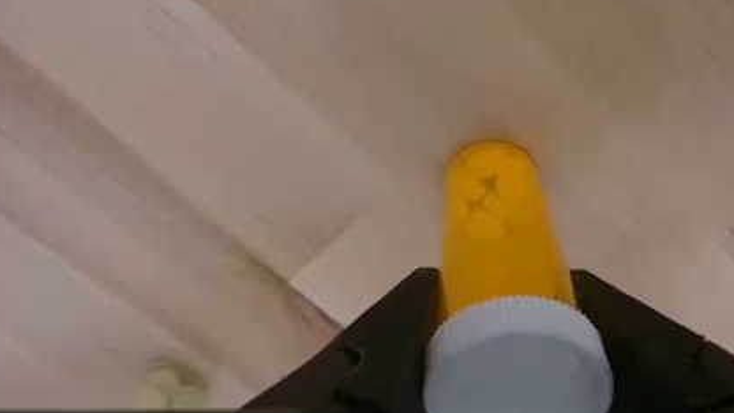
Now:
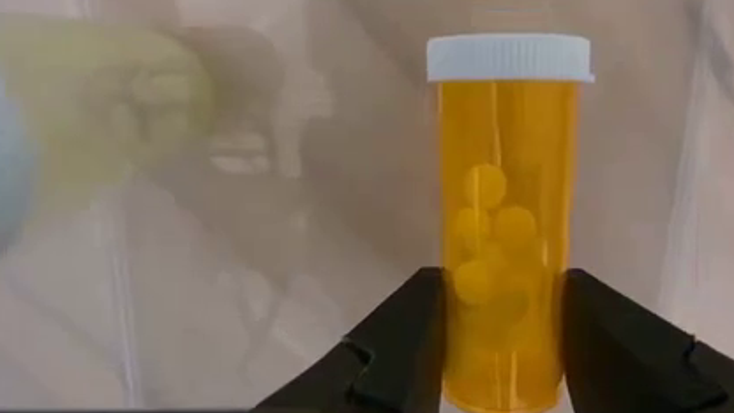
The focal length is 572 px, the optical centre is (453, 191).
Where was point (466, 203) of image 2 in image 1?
moved
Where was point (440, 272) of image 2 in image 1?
on the gripper
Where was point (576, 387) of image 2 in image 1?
on the gripper
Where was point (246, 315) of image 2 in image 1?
out of view
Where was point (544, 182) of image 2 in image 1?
moved
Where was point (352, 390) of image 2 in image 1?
on the gripper
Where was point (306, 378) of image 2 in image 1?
on the gripper
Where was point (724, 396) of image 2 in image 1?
on the gripper
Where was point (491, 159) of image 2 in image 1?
moved
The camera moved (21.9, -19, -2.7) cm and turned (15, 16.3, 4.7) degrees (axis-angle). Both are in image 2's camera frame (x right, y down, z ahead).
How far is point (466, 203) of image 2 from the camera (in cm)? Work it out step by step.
In image 1: it moved, so can't triangulate
Depth by eye ≈ 9.3 cm
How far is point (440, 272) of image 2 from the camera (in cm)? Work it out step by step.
In image 1: it moves with the camera, so can't triangulate
Depth by eye ≈ 10.1 cm
